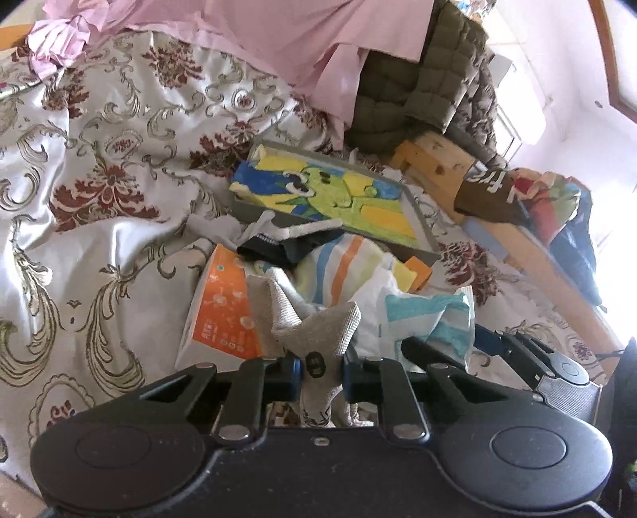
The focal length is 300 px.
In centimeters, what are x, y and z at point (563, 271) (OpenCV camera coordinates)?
(50.2, -0.8, 47.0)

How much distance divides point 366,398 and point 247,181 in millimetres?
437

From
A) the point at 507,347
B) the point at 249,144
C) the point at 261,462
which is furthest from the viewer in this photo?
the point at 249,144

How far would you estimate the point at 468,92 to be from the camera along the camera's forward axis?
30.46 inches

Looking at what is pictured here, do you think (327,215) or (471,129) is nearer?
(327,215)

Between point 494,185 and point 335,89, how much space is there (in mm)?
506

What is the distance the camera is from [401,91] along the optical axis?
0.76 metres

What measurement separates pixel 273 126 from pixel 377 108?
0.36 m

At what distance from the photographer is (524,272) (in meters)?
0.54

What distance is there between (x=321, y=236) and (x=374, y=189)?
1.210 feet

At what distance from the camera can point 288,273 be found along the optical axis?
0.31 metres

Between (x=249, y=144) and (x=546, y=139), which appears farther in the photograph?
(x=546, y=139)

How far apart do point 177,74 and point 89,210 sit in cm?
41.4

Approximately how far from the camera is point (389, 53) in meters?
0.69

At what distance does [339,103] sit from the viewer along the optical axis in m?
0.75

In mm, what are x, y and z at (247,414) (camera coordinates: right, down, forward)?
(-18, 34, 66)

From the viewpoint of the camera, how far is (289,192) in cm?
52.5

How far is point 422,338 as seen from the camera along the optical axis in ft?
0.70

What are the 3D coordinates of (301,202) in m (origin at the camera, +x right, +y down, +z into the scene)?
(-0.036, -0.129, 0.518)

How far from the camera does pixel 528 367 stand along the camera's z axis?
182 mm

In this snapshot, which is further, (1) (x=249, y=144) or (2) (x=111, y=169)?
(1) (x=249, y=144)

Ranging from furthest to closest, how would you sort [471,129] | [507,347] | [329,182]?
[471,129] → [329,182] → [507,347]

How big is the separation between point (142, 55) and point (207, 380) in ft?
2.36
